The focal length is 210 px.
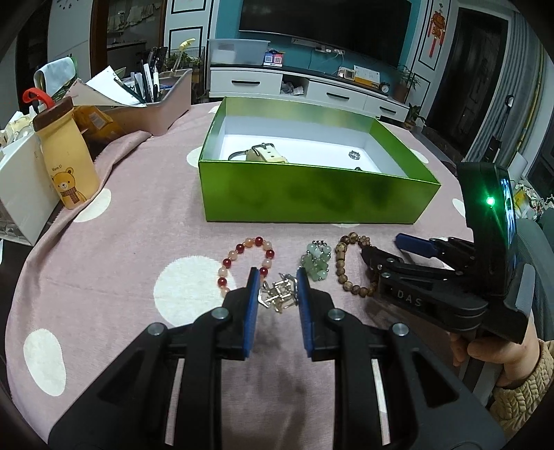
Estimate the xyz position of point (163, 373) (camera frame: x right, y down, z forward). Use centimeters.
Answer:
(-3.9, 5.3, 5.1)

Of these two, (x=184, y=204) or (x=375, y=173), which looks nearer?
(x=375, y=173)

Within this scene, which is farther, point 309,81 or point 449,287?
point 309,81

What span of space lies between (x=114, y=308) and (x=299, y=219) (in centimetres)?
20.3

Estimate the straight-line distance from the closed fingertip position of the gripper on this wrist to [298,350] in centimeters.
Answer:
6.8

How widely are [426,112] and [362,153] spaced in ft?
9.302

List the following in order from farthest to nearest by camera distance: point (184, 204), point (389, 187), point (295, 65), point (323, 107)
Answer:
point (295, 65)
point (323, 107)
point (184, 204)
point (389, 187)

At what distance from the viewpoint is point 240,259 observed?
0.621ft

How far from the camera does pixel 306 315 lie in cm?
8.3

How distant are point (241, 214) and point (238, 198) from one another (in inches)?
0.86

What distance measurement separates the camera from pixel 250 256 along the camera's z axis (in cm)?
19.3

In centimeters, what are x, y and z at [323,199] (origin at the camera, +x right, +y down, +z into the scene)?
(4.5, -1.9, 20.5)

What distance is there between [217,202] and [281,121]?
0.714 feet

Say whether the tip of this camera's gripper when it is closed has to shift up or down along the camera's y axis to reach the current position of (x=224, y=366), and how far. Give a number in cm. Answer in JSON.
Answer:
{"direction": "down", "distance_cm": 7.1}

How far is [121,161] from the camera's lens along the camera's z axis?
265 millimetres

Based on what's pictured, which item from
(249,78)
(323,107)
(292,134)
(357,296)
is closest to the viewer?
(357,296)

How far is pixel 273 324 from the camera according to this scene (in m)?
0.153

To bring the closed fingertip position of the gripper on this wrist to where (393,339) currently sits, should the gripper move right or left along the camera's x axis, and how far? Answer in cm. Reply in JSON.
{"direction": "right", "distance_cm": 4.3}

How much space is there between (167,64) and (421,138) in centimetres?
294.8

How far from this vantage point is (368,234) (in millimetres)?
233

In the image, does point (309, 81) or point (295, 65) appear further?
point (295, 65)

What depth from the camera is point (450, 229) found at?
26.9 centimetres

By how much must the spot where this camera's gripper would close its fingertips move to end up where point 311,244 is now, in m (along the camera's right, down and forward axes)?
(0.030, -0.012, 0.054)

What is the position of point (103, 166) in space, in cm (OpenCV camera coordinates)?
(-26.3, -8.0, 23.5)

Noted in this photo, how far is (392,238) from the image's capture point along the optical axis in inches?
9.25

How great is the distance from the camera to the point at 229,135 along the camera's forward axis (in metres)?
0.342

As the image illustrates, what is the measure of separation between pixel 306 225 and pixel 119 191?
0.794 feet
